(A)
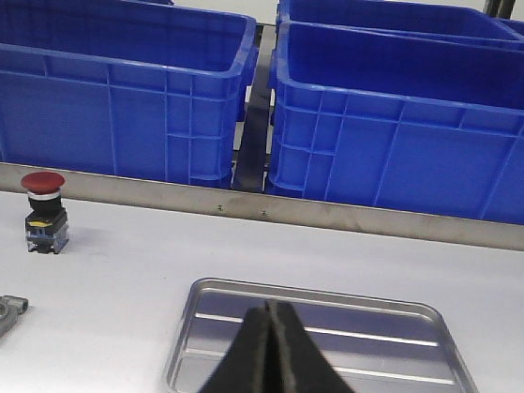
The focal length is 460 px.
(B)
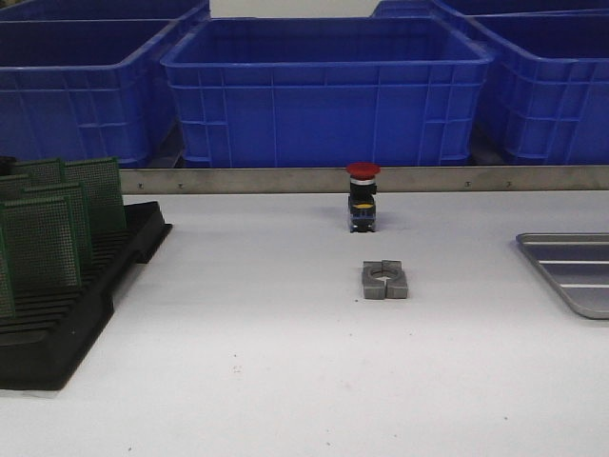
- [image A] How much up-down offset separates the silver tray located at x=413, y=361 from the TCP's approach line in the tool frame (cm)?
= down: 18.0
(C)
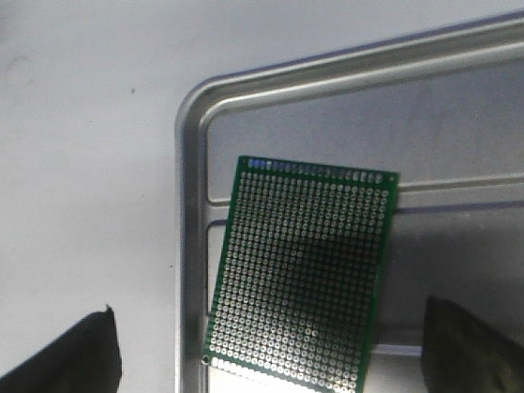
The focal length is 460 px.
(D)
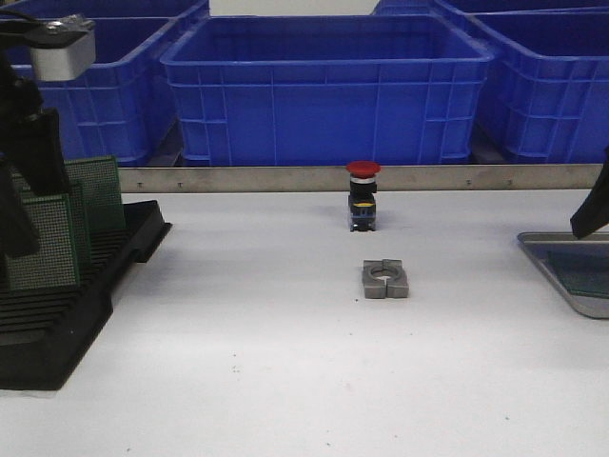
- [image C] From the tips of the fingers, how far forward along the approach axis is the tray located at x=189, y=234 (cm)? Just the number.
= 7.0
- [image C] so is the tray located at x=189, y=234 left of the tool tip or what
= yes
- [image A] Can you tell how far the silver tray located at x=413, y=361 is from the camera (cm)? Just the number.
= 38.7
